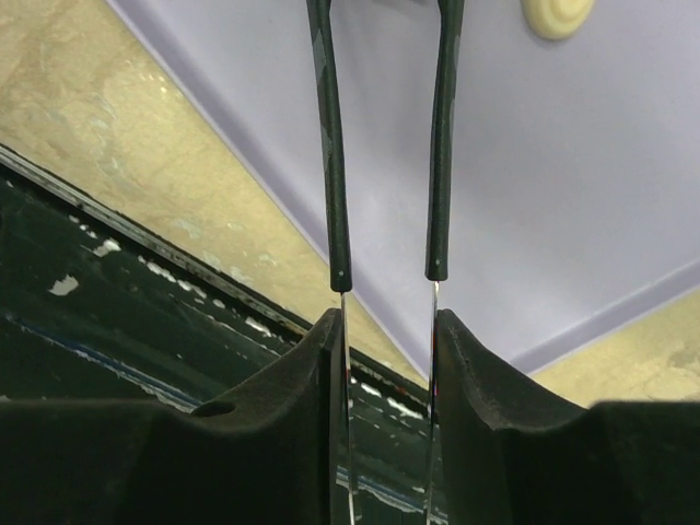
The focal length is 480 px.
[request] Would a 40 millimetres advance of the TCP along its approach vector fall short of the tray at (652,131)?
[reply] Yes
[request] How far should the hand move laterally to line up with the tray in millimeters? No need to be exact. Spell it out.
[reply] One hundred eleven millimetres right
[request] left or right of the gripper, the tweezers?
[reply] Left
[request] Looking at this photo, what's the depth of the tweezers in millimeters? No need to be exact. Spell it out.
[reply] One hundred twenty-eight millimetres
